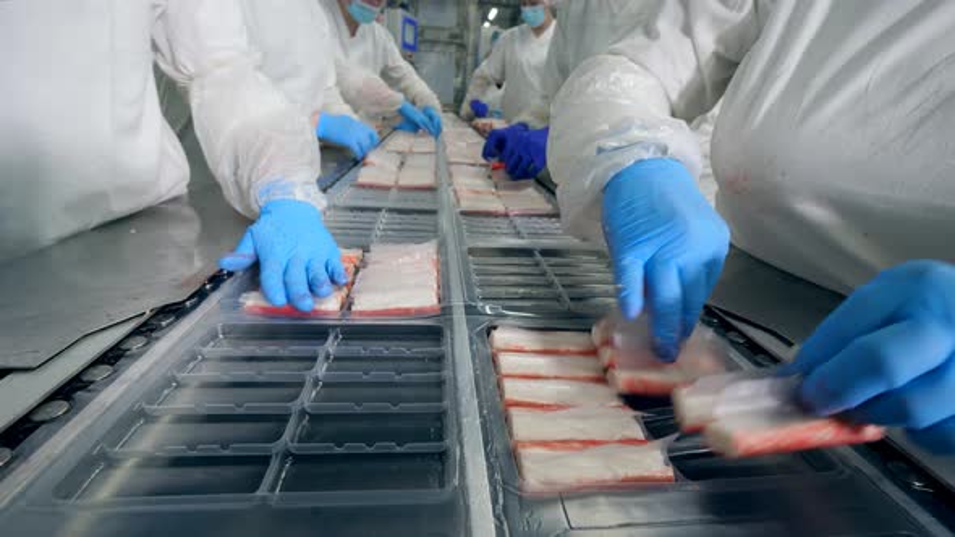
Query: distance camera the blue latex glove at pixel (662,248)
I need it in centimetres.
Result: about 47 cm
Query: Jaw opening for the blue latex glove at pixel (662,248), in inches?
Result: about 4 in
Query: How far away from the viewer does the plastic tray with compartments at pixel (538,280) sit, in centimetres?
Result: about 62 cm
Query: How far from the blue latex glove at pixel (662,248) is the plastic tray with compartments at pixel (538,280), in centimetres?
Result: about 18 cm
